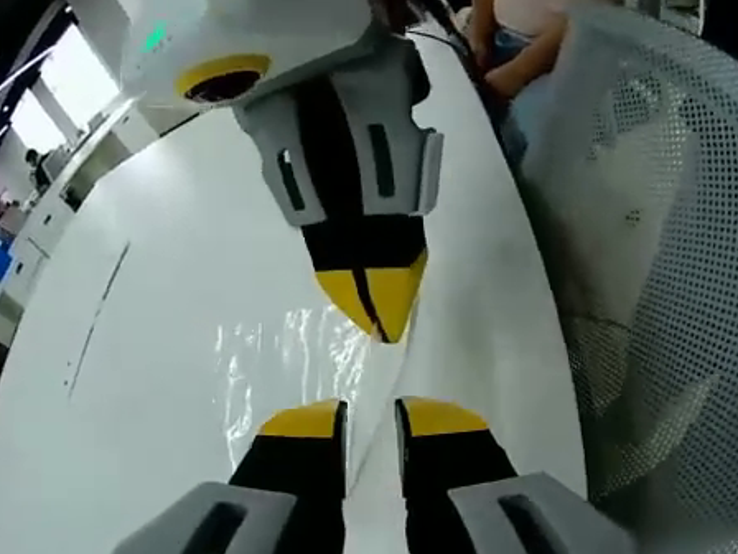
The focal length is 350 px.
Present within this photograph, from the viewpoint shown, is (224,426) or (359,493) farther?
(224,426)

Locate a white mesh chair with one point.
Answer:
(704, 287)

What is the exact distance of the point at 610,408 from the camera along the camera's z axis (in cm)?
15.8

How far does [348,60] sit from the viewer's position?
0.110 m

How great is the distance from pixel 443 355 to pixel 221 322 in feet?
0.696

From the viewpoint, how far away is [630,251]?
0.165 m

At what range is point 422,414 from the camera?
9.5 cm

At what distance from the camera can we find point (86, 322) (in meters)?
0.436

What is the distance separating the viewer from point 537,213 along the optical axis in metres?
0.254

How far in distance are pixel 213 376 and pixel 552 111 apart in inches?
13.97

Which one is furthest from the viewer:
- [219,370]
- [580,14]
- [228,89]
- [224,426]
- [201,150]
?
[201,150]

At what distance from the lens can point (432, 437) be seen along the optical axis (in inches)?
3.31

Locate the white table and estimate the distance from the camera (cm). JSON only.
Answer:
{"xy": [144, 386], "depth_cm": 30.6}

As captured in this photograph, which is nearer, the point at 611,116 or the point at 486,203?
the point at 611,116

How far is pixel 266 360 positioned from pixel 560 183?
0.267 metres

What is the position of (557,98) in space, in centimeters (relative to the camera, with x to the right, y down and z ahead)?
(14.1, -12.8, 20.6)

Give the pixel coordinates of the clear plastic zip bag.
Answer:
[300,353]

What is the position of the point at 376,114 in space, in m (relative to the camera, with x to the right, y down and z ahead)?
(0.003, -0.061, 0.122)

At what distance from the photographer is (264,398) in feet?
0.823

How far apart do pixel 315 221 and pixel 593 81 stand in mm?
201
